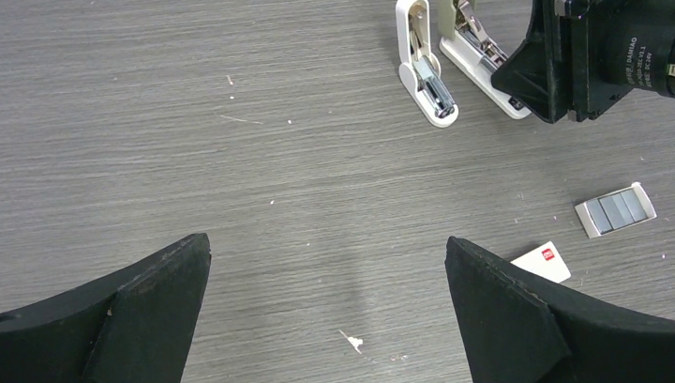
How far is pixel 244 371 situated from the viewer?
29.7 centimetres

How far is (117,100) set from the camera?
1.141ft

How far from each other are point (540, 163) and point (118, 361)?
0.355m

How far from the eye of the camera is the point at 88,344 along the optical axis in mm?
75

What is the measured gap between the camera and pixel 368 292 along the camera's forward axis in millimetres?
317

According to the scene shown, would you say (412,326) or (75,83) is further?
(75,83)

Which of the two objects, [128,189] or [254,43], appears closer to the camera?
[128,189]

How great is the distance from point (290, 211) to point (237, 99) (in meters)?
0.111

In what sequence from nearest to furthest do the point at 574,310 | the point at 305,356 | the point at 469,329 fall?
the point at 574,310
the point at 469,329
the point at 305,356

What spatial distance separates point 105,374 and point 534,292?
0.303 feet

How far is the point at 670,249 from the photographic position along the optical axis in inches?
13.38

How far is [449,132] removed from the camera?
0.357m

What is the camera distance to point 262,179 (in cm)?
33.7

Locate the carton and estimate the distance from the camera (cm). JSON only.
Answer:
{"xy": [547, 261], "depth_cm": 31.5}

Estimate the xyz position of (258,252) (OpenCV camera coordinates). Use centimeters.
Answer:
(-6.3, 4.9, 32.1)

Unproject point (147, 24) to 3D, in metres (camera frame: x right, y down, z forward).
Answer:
(-0.175, -0.153, 0.369)

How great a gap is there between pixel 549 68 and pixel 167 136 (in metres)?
0.296

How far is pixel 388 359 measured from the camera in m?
0.305
